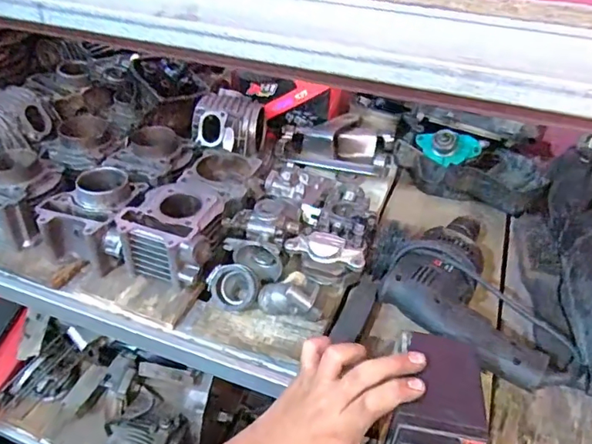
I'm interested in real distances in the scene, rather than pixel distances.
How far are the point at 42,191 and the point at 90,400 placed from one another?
612mm

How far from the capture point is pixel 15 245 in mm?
647

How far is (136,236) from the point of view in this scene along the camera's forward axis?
1.864 ft

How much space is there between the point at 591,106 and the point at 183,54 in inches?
31.41

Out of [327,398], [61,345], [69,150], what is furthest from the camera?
[61,345]

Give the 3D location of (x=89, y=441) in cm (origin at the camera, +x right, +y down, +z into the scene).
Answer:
(-43.5, 46.3, 106.1)

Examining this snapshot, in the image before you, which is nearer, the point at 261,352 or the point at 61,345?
the point at 261,352

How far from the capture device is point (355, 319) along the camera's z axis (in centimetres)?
56.6

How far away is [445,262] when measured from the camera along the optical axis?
569 mm

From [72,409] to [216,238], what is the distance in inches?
28.16

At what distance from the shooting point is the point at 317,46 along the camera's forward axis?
0.887 ft

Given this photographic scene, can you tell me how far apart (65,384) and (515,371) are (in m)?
0.975

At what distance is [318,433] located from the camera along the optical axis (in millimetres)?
421

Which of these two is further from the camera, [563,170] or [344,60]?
[563,170]

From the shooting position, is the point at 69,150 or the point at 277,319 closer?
the point at 277,319

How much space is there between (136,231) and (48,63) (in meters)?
0.565

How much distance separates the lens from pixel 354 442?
1.363 feet

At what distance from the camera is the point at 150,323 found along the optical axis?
59.4cm

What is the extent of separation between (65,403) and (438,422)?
969 millimetres

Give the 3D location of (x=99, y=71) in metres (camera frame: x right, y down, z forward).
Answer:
(-0.337, -0.259, 0.863)

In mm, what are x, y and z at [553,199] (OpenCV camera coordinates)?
(343, -30, 668)

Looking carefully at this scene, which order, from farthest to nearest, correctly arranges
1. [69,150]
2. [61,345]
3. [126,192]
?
[61,345]
[69,150]
[126,192]

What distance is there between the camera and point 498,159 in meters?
0.826
